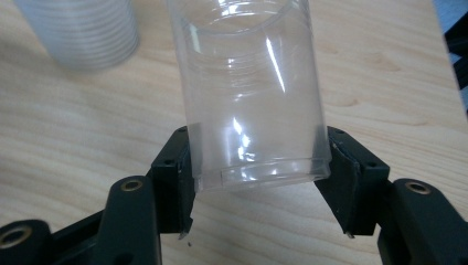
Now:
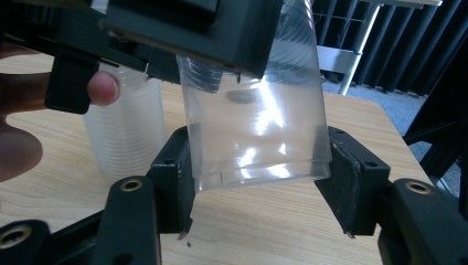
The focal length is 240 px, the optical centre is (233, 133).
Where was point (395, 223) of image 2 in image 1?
on the gripper
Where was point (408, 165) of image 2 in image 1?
[443, 81]
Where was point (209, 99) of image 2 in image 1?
moved
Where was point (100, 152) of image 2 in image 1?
[40, 29]
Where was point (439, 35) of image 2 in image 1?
out of view
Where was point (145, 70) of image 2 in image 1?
moved
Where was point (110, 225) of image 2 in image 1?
on the gripper
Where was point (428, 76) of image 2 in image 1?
out of view
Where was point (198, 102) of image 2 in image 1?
moved
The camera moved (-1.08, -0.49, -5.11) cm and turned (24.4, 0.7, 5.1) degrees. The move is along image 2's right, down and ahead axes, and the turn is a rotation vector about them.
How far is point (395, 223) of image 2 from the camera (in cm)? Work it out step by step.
Match in image 1: it moves with the camera, so can't triangulate
Depth ~ 6.5 cm
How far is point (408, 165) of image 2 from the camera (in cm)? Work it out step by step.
Match in image 1: (443, 81)
Lens distortion: small
Without the rotation = (443, 81) rotated by (-24.4, -0.7, -5.1) degrees = (434, 167)
Disparity in x = 434 - 408 = 26 px
Pixels from centre = 434 - 233 = 201 px
Depth = (focal length * move right - pixels from centre * move ahead) / disparity = (240 * (-1.08) - 201 * (-5.11)) / 26 = (-259.2 - (-1027.11)) / 26 = 767.91 / 26 = 29.5 cm
